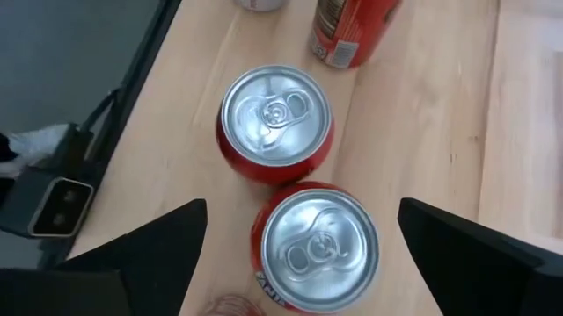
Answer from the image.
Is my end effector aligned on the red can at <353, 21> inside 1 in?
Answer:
no
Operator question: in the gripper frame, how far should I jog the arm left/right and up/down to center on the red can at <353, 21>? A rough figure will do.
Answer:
right: 5 cm / up: 8 cm
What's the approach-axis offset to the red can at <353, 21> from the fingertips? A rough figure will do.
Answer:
15 cm
